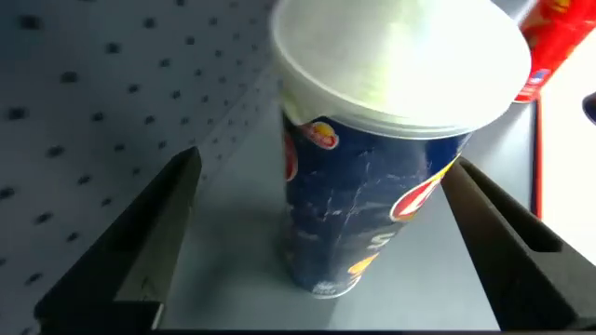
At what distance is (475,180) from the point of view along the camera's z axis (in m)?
0.105

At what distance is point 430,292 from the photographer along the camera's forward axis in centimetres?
24.3

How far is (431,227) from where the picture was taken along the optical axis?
274 mm

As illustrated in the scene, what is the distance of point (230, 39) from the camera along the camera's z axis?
247 mm

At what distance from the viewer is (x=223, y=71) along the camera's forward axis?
256 millimetres

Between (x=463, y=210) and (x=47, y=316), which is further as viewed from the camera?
(x=463, y=210)

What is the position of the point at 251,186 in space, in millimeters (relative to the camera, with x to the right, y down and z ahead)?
(-44, 13, 297)

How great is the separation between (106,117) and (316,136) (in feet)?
0.478

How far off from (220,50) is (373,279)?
22.2 centimetres

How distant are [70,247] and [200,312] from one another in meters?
0.101

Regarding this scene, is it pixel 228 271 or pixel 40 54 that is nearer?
pixel 40 54

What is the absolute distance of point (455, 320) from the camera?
9.12 inches

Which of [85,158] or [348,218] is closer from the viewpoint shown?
[348,218]

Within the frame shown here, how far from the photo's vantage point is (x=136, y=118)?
19.3 cm

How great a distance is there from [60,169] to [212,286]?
0.137 m

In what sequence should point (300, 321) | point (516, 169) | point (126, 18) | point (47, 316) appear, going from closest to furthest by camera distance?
point (47, 316), point (126, 18), point (300, 321), point (516, 169)

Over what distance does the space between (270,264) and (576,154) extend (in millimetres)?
362

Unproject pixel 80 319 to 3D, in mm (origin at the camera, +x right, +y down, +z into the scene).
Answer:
(-44, 29, 61)

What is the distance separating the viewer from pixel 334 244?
5.41 inches

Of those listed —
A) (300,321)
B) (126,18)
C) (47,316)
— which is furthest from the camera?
(300,321)

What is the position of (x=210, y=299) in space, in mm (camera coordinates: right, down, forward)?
(-68, 98, 238)

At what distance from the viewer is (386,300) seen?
9.43 inches
